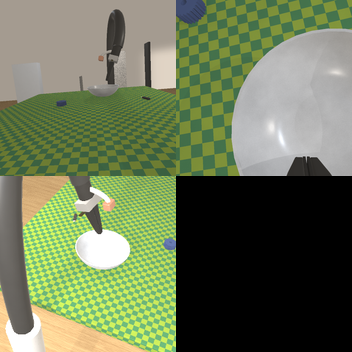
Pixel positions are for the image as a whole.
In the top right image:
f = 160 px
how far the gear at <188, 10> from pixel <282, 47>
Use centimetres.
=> 16.7 centimetres.
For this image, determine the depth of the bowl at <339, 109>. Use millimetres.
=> 168 millimetres.
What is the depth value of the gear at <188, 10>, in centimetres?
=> 24.4 centimetres.
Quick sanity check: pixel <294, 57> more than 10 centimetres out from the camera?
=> Yes.
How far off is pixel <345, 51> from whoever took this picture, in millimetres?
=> 154 millimetres.
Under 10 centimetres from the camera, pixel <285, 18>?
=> No.
